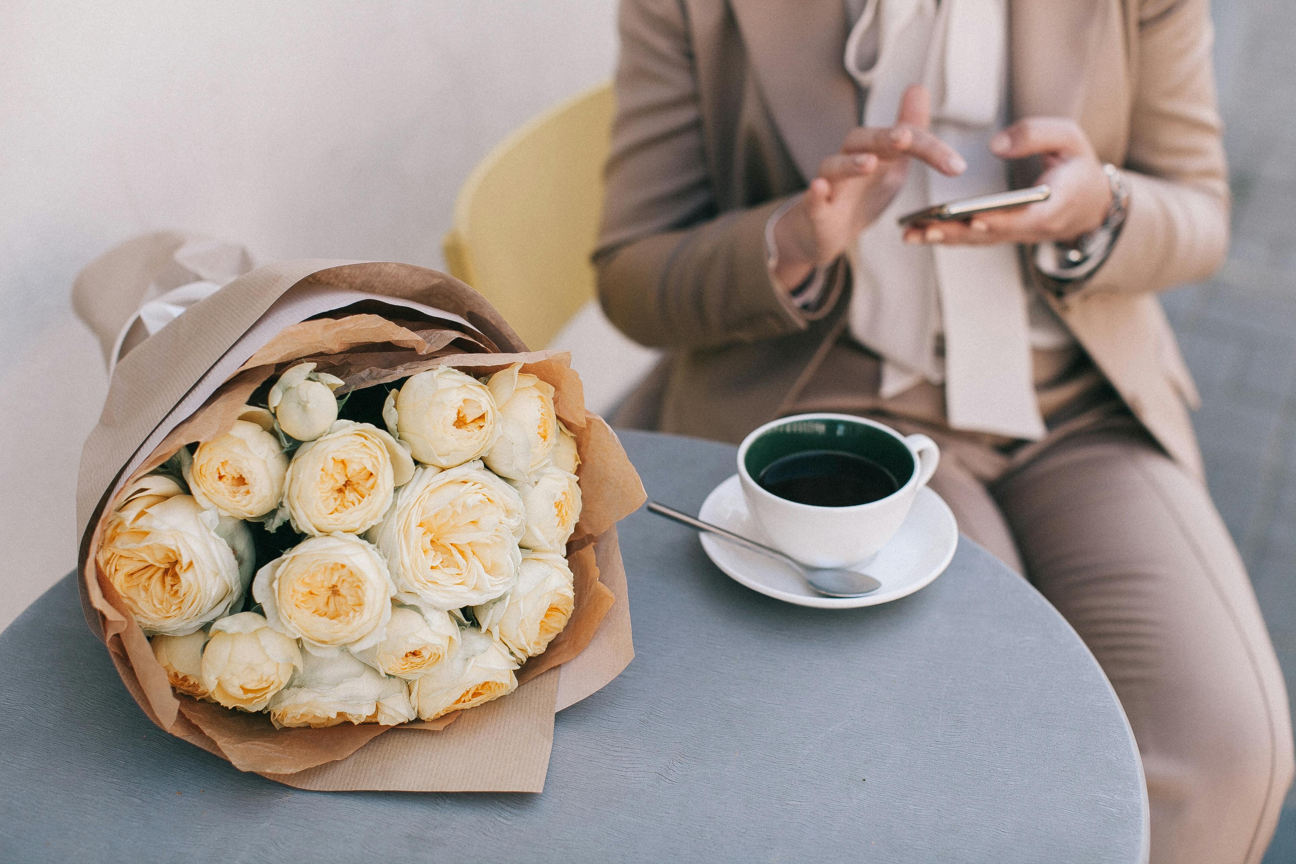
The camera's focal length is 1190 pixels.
Between the metal teaspoon and the spot at pixel (345, 446), which is further from where the shot was taken?
the metal teaspoon
The brown kraft paper wrapping located at (359, 354) and the white ceramic cup located at (833, 521): distance (metres)?
0.287 m
How far apart, point to point, are the metal teaspoon located at (811, 574) and the white saucer located at (886, 568) (metres)?
0.053 m
